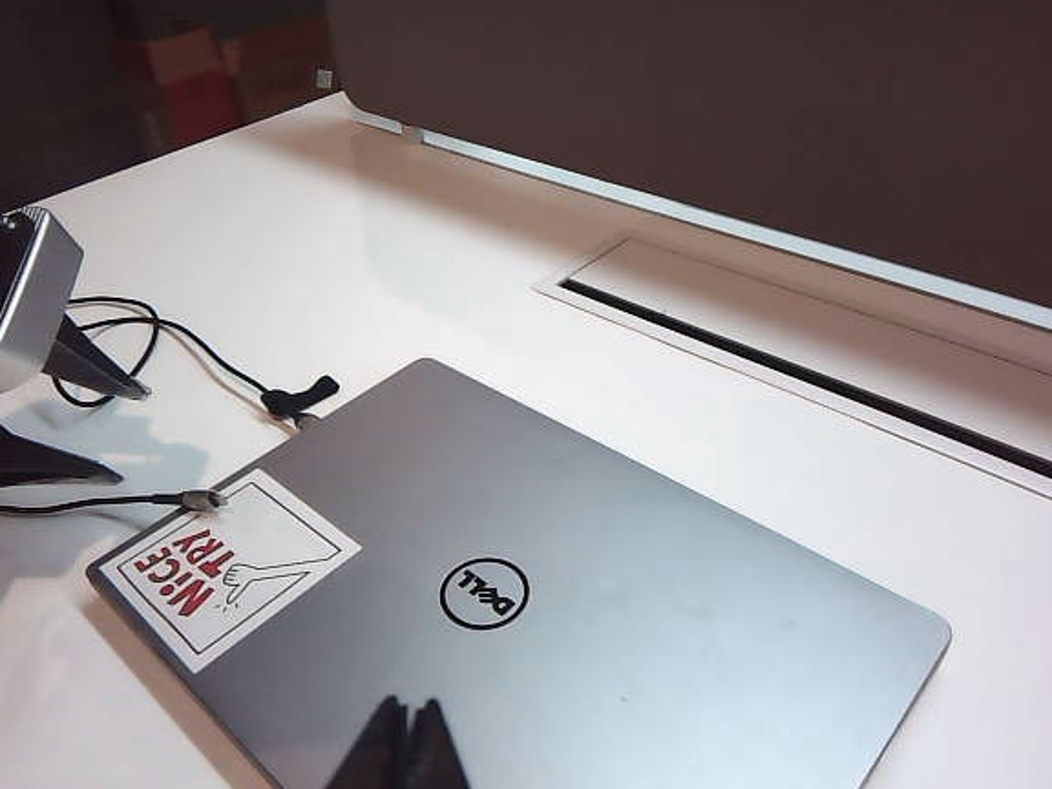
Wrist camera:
The red-lettered sticker width in centimetres?
=> 9.0 centimetres
